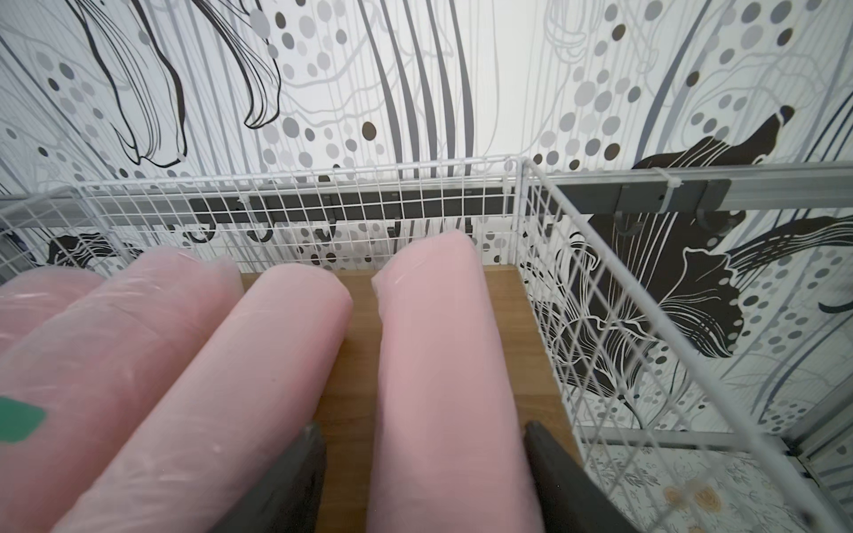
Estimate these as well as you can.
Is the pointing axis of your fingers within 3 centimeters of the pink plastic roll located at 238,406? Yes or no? No.
